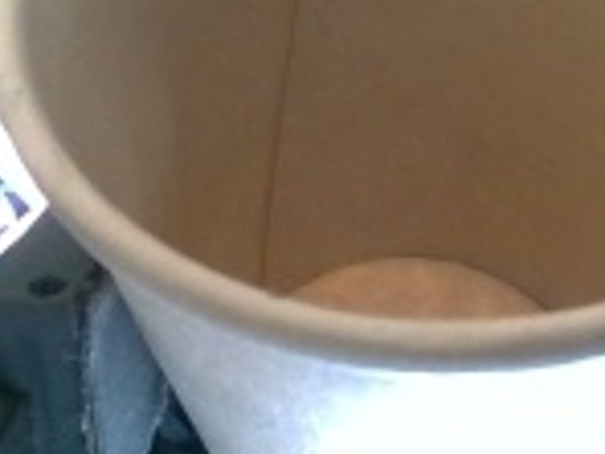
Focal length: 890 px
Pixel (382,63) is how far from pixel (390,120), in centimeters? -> 1.3 cm.
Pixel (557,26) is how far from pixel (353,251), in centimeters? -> 6.7 cm.
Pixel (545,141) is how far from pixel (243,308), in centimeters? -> 8.6 cm.
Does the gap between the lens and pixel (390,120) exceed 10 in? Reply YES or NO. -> NO.
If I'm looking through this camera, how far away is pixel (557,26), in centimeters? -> 10.5 cm.
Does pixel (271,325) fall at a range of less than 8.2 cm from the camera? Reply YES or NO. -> YES.
